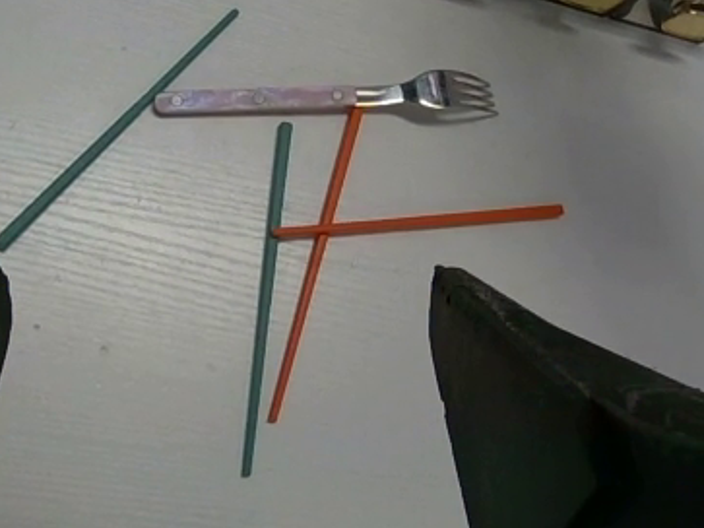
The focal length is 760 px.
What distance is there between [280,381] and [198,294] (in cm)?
6.2

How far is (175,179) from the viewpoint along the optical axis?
0.396 m

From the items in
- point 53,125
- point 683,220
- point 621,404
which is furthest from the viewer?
point 683,220

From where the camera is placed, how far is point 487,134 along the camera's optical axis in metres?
0.479

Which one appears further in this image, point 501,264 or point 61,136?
point 501,264

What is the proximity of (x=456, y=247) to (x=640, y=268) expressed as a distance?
0.128 meters

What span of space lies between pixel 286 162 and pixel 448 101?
0.113 m

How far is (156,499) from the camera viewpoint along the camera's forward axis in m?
0.367

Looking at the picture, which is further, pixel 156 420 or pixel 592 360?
pixel 156 420

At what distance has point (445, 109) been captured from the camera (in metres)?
0.470

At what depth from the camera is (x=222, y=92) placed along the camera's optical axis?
1.347ft

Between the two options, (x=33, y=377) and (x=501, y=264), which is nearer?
(x=33, y=377)

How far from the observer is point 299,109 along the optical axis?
16.93 inches

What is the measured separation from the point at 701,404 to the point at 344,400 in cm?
33.3

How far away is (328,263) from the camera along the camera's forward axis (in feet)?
1.387

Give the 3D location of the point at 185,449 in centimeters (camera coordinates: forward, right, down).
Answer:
(37.6, -8.3, 9.1)

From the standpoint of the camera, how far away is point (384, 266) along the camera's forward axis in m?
0.435

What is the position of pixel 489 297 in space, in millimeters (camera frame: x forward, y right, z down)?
(127, 22, 5)

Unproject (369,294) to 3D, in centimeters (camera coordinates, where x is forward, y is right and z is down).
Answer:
(42.9, 0.9, 1.6)

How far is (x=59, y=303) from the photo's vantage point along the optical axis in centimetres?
36.3

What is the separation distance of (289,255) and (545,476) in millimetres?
322

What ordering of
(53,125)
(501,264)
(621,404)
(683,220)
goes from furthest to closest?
(683,220), (501,264), (53,125), (621,404)

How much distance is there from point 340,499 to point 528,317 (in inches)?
12.26
